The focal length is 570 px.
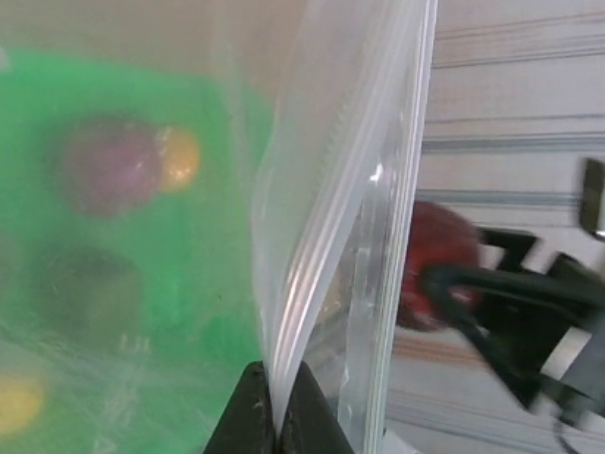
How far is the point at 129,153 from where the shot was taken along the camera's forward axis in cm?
43.3

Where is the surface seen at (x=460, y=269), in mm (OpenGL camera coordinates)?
(78, -21, -290)

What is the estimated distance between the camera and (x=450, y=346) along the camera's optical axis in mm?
847

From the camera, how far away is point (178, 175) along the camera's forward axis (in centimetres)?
47.1

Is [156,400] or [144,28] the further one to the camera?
[144,28]

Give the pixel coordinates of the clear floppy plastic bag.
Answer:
(97, 60)

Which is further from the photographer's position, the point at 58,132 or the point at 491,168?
the point at 491,168

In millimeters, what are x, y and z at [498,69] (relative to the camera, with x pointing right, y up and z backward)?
(255, 205, -747)

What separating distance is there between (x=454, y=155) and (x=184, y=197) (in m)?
0.45

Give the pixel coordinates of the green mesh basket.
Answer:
[200,282]

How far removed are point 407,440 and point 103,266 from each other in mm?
642

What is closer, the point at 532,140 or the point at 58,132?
the point at 58,132

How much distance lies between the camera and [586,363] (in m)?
0.27

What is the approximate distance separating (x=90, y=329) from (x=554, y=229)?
593 millimetres

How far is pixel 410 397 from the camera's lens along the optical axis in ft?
2.92

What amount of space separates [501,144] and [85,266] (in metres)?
0.57

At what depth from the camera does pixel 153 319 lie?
1.426 ft

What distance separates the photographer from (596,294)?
273 mm

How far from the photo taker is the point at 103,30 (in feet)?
1.42
